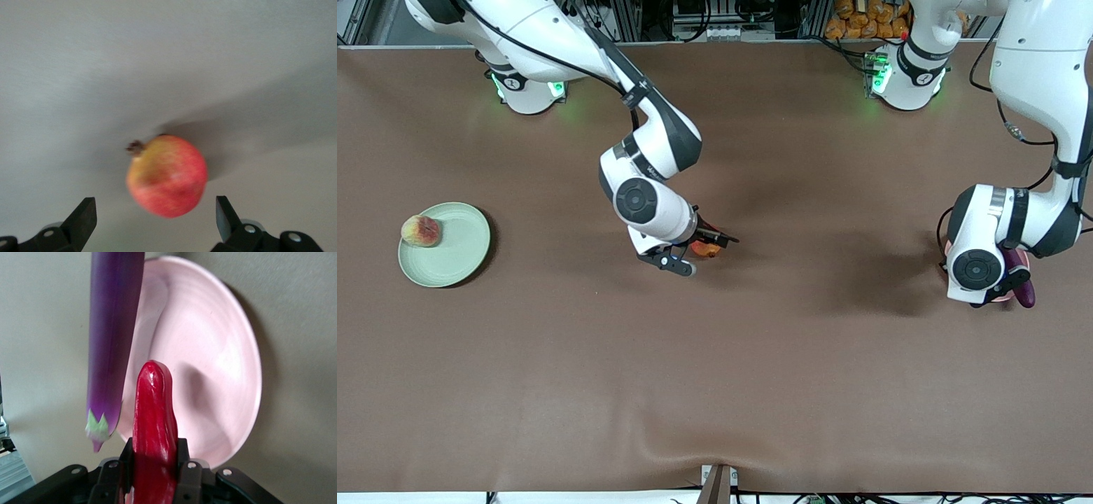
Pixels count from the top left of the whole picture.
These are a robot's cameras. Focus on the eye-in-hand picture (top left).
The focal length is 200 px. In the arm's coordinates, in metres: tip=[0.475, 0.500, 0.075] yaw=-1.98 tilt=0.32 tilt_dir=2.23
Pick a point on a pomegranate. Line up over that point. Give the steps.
Pomegranate: at (167, 176)
Where the gripper would land: (156, 199)
Offset right in the picture ≈ 0.008 m
Offset up in the picture ≈ 0.017 m
Picture right, in the arm's axes = (cos(yaw), sin(yaw)) = (cos(-1.98), sin(-1.98)) = (-0.398, -0.917)
Picture up, in the arm's axes = (-sin(yaw), cos(yaw)) = (0.917, -0.398)
Move = offset right · picture right + offset up · picture up = 0.008 · (-0.398, -0.917) + 0.017 · (0.917, -0.398) = (0.012, -0.014) m
Target = tip + move = (0.475, 0.500) + (0.012, -0.014) = (0.487, 0.486) m
Length of the move = √(0.012² + (-0.014)²) = 0.018 m
Lined up before the move (within 0.02 m)? 0.018 < 0.02, so yes
